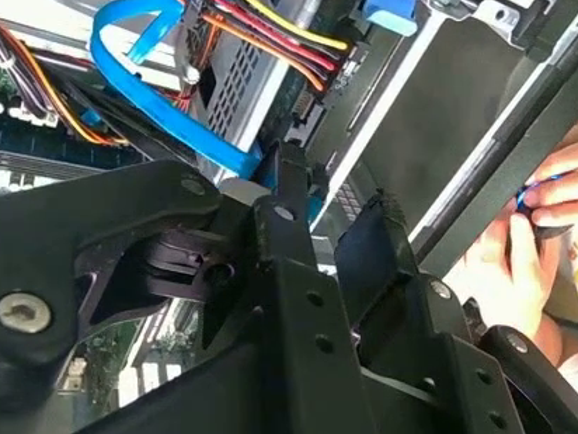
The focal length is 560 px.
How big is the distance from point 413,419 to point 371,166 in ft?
0.724

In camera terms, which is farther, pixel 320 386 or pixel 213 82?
pixel 213 82

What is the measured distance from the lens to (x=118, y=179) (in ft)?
0.331

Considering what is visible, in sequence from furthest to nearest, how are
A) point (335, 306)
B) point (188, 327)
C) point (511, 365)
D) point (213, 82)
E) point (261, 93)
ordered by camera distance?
point (188, 327) → point (213, 82) → point (261, 93) → point (511, 365) → point (335, 306)

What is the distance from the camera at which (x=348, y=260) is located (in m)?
0.149

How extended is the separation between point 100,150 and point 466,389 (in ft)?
0.913

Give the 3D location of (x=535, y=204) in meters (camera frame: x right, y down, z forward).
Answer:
(0.198, -0.010, 0.445)

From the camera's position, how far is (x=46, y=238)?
7.9 cm

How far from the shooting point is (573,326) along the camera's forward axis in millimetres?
768

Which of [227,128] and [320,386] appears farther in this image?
[227,128]

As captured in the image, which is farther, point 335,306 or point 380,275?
point 380,275

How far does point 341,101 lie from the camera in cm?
19.3

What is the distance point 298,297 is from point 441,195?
145 millimetres

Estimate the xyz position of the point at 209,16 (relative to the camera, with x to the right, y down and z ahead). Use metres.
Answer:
(-0.024, -0.061, 0.169)

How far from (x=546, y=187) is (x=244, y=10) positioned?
349 mm

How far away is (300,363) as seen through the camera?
0.074m

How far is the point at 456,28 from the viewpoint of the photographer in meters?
0.250

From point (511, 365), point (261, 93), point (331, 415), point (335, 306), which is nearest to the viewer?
point (331, 415)

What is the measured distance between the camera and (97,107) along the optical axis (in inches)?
10.36

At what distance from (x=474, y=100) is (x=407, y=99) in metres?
0.062

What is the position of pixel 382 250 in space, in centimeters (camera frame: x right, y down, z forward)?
(2.3, 0.8, 13.9)

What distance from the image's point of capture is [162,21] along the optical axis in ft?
0.796

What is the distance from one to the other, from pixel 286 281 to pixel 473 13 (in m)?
0.130
